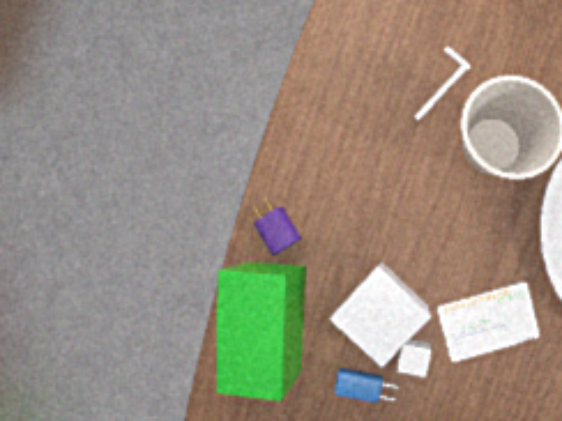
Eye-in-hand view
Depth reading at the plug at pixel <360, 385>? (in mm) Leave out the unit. 443
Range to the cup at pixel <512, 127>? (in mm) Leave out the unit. 425
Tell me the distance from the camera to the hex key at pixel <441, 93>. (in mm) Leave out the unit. 442
